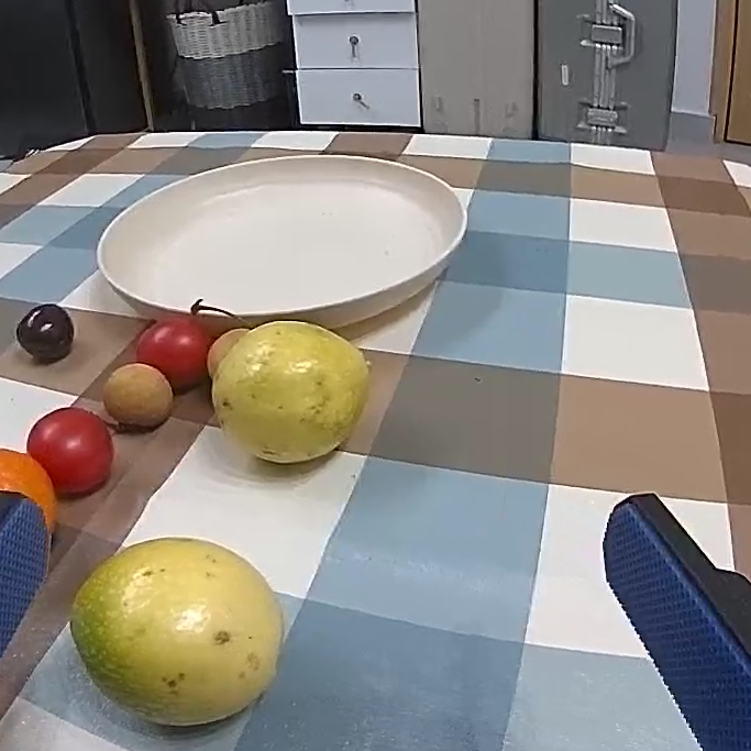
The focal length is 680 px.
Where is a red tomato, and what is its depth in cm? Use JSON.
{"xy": [72, 444], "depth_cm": 23.5}
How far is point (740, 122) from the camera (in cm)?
206.7
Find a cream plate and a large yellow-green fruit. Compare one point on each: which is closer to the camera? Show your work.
Cream plate: at (328, 241), depth ≈ 41.8 cm
Large yellow-green fruit: at (175, 628), depth ≈ 14.5 cm
Comparison: 14.5 < 41.8
Closer: large yellow-green fruit
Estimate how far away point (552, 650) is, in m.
0.180
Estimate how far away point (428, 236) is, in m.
0.404
